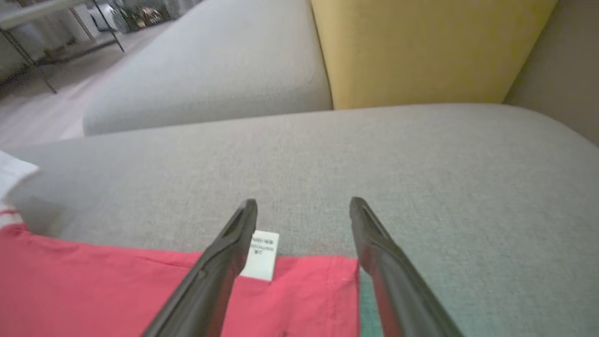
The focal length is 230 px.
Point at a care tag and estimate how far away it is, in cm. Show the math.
Position in the image: (262, 252)
Edge pixels: (255, 279), (263, 231)
Size in pixels = sqrt((263 - 255)^2 + (279 - 231)^2) = 49 px
Real size: about 3.4 cm
Distance = focal length * real size / size in pixels = 230 * 3.4 / 49 = 16.0 cm
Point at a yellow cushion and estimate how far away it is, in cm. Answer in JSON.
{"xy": [421, 46], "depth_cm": 33.0}
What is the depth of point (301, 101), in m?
0.46
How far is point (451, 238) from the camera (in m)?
0.17
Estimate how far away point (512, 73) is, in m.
0.36
